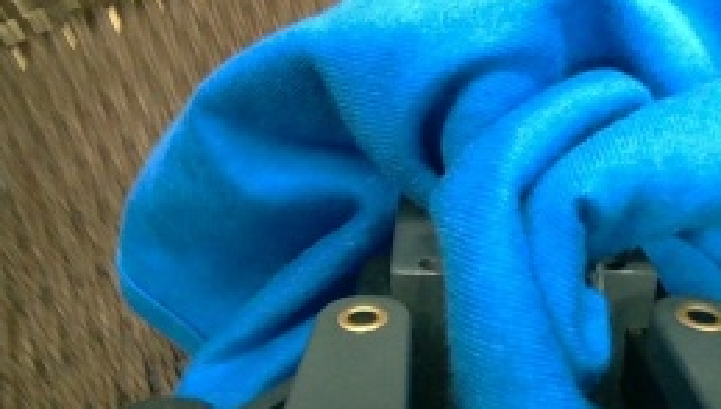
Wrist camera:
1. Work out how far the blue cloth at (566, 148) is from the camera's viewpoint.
About 8 cm.
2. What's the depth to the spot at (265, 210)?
Looks like 10 cm.
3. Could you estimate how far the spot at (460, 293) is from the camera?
Roughly 7 cm.
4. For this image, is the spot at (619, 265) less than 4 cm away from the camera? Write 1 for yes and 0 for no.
0
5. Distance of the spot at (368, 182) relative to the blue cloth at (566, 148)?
3 cm
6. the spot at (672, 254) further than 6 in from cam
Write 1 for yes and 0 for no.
0
